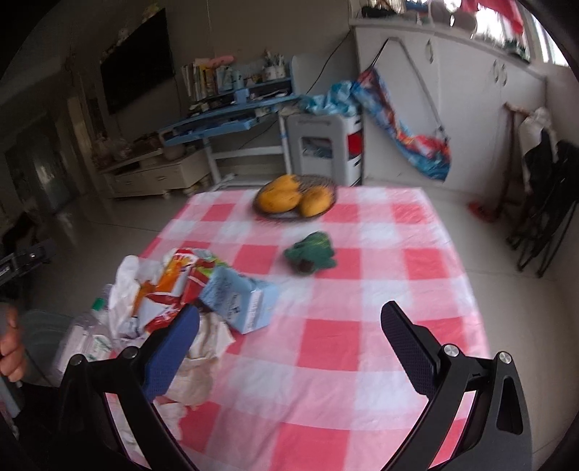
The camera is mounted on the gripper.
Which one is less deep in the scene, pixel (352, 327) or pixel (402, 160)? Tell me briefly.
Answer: Should be pixel (352, 327).
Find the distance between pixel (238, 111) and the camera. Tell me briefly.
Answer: Pixel (238, 111) sits about 36.8 inches away.
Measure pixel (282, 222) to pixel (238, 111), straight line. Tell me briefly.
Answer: Roughly 34.4 inches in a straight line.
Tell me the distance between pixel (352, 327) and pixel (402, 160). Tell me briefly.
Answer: About 43.1 inches apart.
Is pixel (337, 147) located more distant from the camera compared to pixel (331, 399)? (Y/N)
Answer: Y
